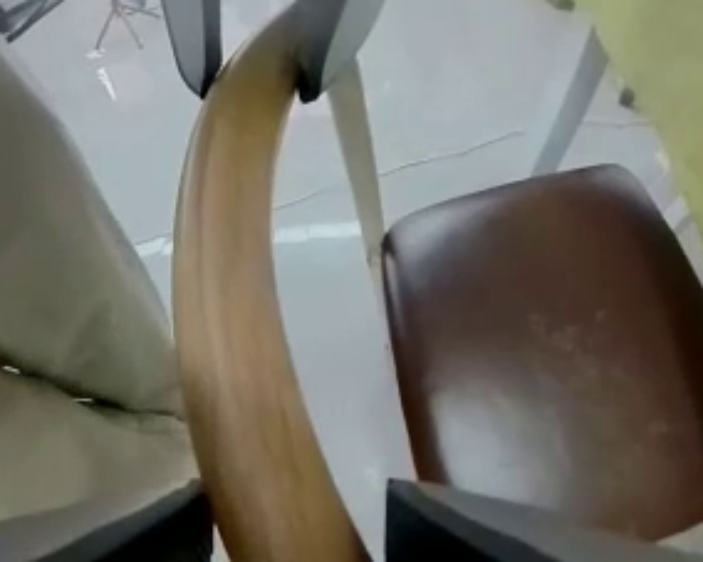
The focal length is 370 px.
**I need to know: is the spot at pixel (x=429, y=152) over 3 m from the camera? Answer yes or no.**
No.

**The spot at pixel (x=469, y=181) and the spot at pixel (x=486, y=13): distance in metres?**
1.22

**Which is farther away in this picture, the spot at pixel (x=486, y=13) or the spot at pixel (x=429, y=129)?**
spot at pixel (x=486, y=13)

